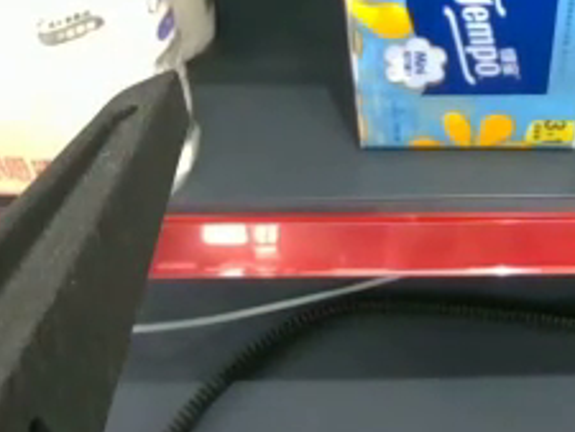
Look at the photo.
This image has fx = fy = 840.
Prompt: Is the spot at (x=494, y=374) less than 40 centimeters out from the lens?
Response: no

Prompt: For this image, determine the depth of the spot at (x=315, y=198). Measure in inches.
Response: 19.9

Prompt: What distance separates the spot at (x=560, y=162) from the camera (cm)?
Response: 49.3

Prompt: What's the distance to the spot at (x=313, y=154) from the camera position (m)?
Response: 0.525

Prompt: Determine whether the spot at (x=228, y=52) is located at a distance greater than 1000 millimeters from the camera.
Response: no

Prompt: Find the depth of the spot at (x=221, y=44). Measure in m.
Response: 0.592

